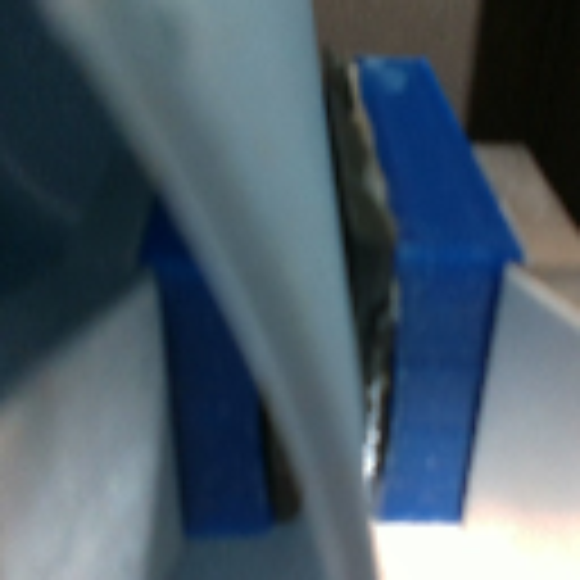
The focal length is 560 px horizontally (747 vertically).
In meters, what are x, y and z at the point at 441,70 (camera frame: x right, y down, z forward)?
(0.152, -0.165, 0.568)

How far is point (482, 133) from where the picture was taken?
588 mm

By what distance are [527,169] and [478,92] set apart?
81 mm

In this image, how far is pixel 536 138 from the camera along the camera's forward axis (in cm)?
59.1

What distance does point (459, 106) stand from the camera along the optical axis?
1.899 feet

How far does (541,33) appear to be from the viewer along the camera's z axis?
0.565m

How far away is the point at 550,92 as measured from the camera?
580 mm

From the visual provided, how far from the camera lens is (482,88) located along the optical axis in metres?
0.575

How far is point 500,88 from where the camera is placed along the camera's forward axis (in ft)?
1.888

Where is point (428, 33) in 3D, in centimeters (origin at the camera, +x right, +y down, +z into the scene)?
(13.6, -18.8, 55.7)

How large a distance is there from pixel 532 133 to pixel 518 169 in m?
0.032

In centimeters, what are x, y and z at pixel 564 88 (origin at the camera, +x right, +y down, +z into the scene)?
(28.0, -15.4, 57.9)

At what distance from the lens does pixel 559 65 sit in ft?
1.880

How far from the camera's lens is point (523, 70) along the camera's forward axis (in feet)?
1.878
